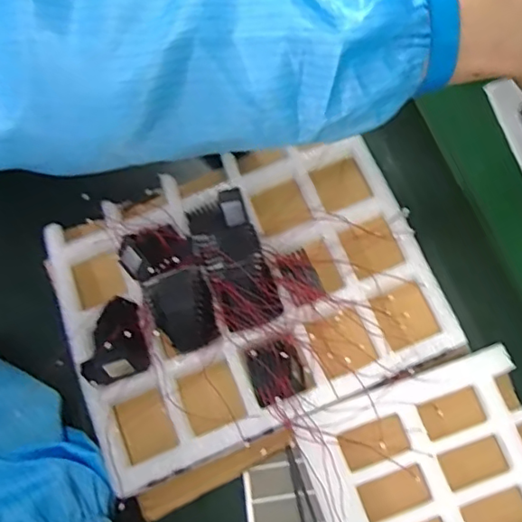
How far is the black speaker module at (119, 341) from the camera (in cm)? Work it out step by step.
Edge pixels: (115, 296), (115, 381)
True size ≈ 5.6 cm
Size in the image = 381 - 296 = 85 px
Focal length ≈ 540 px
Distance = focal length * true size / size in the image = 540 * 5.6 / 85 = 35.6 cm
